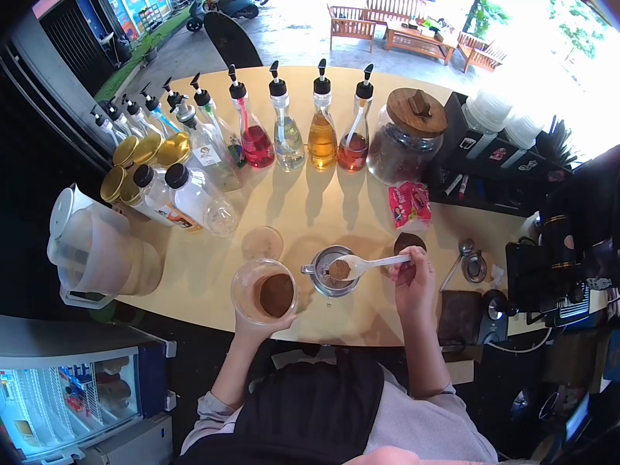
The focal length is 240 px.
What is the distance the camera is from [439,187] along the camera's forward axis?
50.7 centimetres

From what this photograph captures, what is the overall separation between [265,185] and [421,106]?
0.40 m

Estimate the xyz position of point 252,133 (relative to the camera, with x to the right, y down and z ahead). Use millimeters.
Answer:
(-133, -229, 505)

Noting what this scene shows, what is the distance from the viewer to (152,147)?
1.379ft

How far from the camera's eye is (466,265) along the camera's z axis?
49.5 cm

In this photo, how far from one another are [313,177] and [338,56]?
119.46 inches

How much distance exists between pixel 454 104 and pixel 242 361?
0.64 meters

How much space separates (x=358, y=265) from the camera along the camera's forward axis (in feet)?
1.13

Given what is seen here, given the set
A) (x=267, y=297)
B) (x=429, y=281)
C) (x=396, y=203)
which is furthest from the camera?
(x=396, y=203)

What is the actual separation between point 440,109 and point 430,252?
323 millimetres

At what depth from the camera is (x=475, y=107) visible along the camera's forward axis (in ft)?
1.04

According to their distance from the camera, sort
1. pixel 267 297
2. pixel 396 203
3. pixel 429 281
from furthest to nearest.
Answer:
pixel 396 203, pixel 267 297, pixel 429 281

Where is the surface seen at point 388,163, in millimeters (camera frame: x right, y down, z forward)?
(174, -154, 498)

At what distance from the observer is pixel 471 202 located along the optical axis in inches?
20.80

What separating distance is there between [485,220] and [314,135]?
1.647ft

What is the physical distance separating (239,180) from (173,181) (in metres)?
0.25

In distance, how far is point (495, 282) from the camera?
457 millimetres

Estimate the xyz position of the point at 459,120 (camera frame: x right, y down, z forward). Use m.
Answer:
(0.280, -0.214, 0.347)

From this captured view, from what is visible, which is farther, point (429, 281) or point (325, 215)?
point (325, 215)

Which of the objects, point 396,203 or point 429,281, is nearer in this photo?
point 429,281

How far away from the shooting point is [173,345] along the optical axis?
4.356ft

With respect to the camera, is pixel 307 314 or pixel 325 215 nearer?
pixel 307 314

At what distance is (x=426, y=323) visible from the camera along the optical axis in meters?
0.33
